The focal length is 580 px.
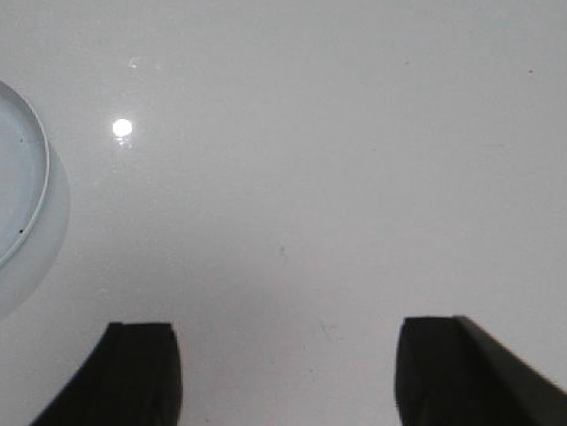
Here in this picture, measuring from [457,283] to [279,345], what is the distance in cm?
12.9

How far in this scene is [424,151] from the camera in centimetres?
44.1

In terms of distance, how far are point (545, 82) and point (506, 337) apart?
0.688 feet

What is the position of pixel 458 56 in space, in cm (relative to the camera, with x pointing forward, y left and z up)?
(47.5, -14.1, 12.6)

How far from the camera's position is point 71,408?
0.281 feet

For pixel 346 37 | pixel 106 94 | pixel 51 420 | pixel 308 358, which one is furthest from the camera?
pixel 346 37

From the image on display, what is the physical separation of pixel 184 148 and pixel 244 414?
0.629 ft

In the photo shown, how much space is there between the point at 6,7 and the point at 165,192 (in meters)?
0.212

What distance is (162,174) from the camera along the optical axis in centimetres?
42.3

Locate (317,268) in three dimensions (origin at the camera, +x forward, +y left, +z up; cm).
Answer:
(40.2, -2.4, -3.8)

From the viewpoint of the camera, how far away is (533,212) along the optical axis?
0.426 meters

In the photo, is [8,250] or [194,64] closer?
[8,250]

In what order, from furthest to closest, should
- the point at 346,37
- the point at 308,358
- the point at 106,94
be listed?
the point at 346,37
the point at 106,94
the point at 308,358

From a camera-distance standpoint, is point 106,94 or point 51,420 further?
point 106,94

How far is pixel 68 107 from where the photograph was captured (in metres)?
0.441

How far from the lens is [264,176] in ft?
1.400

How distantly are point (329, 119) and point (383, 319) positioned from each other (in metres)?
0.156

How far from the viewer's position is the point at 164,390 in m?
0.097

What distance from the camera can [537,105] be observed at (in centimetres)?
46.1

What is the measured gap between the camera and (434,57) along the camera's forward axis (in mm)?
474

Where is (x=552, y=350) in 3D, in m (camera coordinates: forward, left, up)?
(0.390, -0.176, -0.090)

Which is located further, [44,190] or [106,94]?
[106,94]

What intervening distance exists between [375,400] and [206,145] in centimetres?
21.2
